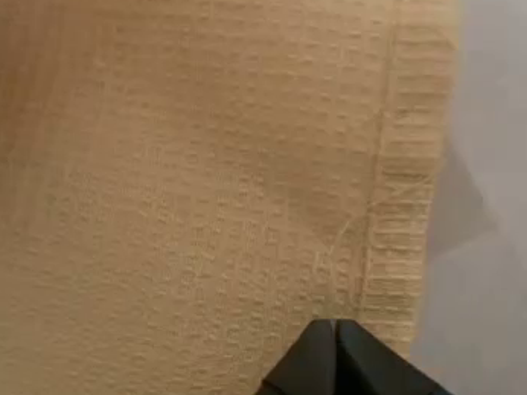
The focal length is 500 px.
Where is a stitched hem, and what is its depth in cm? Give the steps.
Pixel: (401, 206)
Edges: (377, 158), (437, 167)
Span in pixels = sqrt((437 - 377)**2 + (167 - 158)**2) = 61 px
Real span ~ 1.5 cm
Depth = focal length * real span / span in pixels = 500 * 1.5 / 61 = 12.3 cm
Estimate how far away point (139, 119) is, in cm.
13.1
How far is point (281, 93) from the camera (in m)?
0.126
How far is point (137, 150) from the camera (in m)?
0.129
